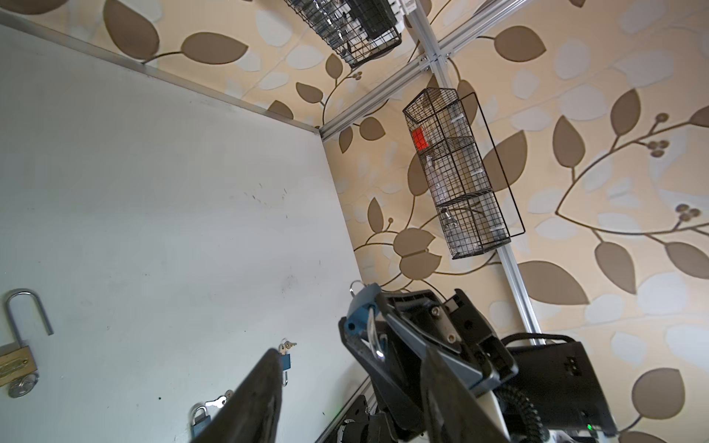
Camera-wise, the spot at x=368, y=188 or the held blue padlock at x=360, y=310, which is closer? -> held blue padlock at x=360, y=310
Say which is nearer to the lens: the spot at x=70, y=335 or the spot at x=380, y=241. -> spot at x=70, y=335
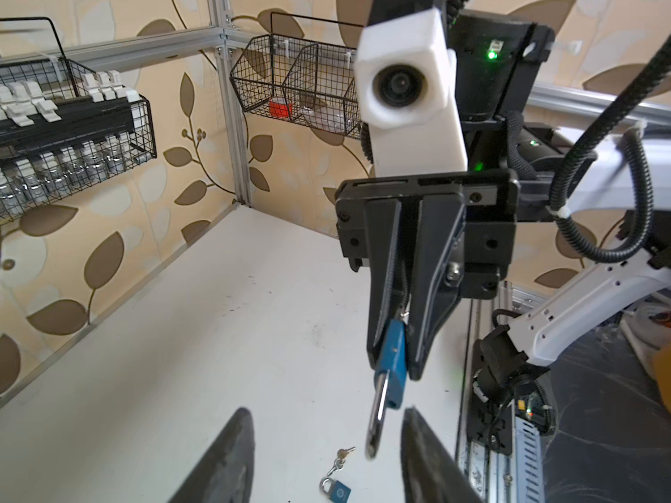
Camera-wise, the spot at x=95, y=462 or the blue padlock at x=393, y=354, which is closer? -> blue padlock at x=393, y=354
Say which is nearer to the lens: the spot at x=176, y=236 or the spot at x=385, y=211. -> spot at x=385, y=211
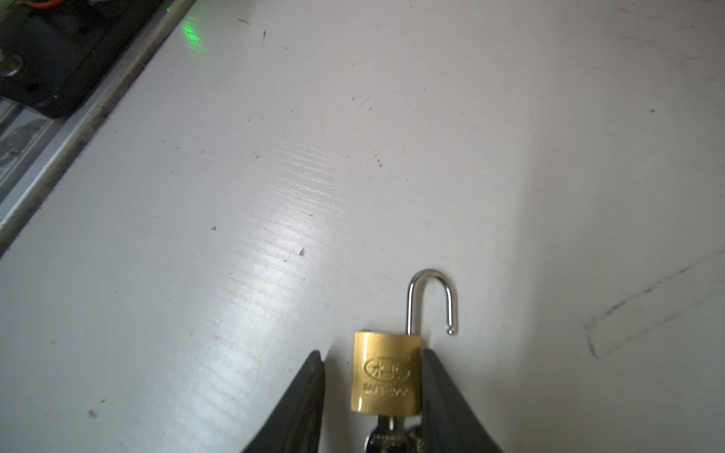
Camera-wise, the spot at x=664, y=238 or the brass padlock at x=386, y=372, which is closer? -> brass padlock at x=386, y=372
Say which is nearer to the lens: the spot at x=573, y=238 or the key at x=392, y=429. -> key at x=392, y=429
